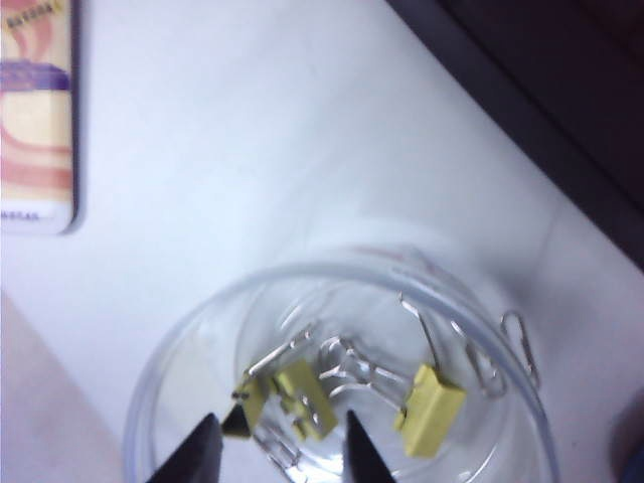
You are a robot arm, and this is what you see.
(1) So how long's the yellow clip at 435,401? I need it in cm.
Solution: Around 2.9 centimeters, longest side.
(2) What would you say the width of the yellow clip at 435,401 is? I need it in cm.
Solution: About 1.6 centimeters.
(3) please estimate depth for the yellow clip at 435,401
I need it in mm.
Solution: I'd say 150 millimeters.
